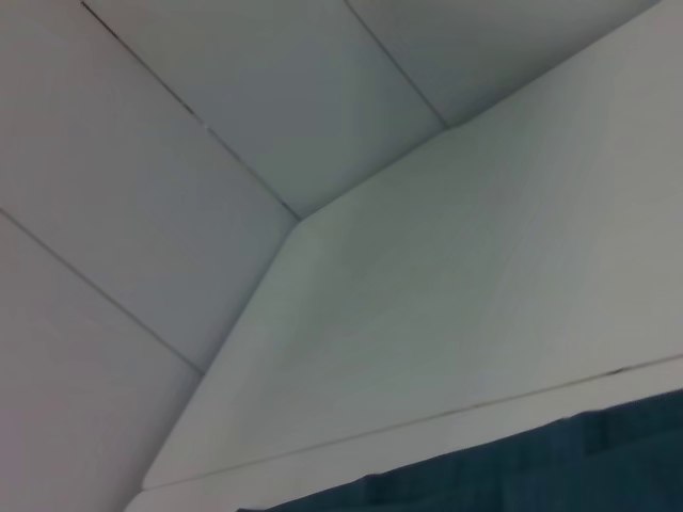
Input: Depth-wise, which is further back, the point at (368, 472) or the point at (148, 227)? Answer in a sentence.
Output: Of the point at (368, 472) and the point at (148, 227), the one farther from the camera is the point at (148, 227).
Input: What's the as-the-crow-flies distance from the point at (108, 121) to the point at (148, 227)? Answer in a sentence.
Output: Taking depth into account, the point at (108, 121) and the point at (148, 227) are 178 mm apart.
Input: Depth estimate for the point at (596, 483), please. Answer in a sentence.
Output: From the lens, the point at (596, 483) is about 362 mm away.
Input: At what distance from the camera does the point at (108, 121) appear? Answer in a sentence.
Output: The point at (108, 121) has a depth from the camera of 1029 mm.
